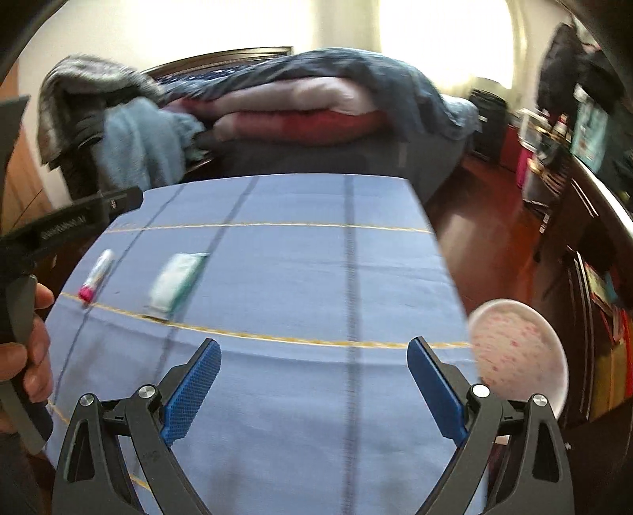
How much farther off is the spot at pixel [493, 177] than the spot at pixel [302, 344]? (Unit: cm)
142.3 centimeters

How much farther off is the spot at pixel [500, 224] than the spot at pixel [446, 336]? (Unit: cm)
95.5 centimeters

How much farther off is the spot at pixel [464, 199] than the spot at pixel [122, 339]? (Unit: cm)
111.6 centimeters

